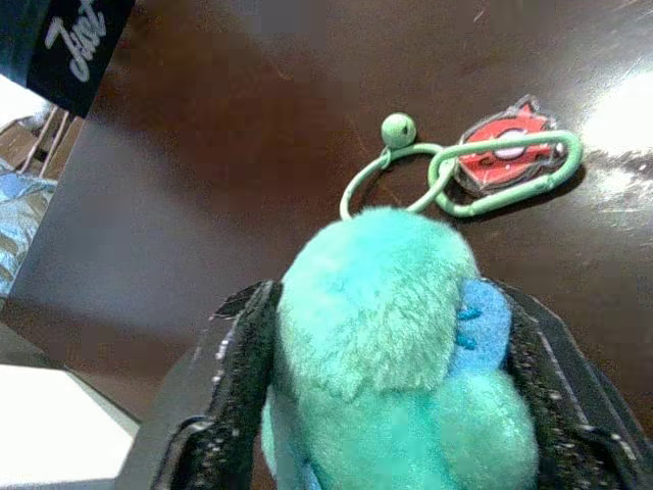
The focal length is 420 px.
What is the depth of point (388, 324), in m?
0.08
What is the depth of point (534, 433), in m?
0.07
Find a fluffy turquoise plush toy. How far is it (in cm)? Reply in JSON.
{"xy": [391, 395], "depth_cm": 8.0}
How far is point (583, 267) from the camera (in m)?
0.10
